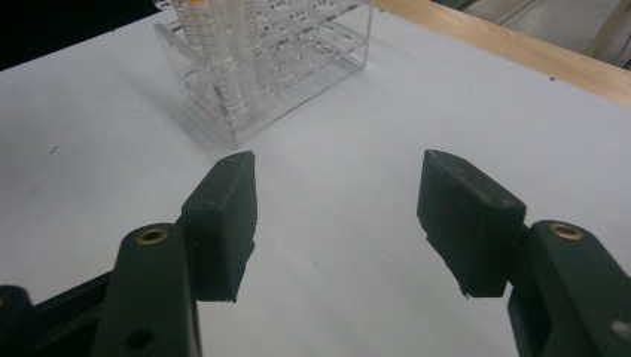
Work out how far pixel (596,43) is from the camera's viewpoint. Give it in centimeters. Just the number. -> 122.1
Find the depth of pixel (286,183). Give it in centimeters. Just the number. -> 23.5
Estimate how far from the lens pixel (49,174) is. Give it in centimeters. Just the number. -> 24.5
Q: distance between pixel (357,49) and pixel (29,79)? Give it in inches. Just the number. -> 12.9
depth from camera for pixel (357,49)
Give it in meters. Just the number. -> 0.326
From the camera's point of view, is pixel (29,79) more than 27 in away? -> No
